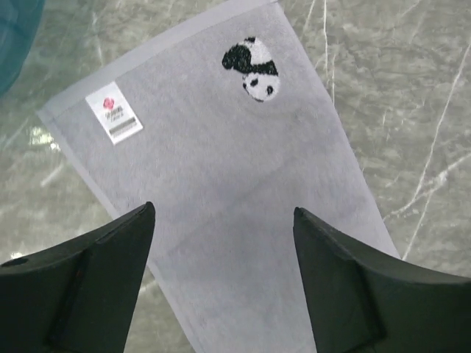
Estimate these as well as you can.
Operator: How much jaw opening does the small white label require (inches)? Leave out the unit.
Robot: 1.2
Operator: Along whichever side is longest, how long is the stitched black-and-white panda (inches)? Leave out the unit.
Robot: 2.4
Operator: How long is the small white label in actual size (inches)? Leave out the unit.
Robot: 1.9
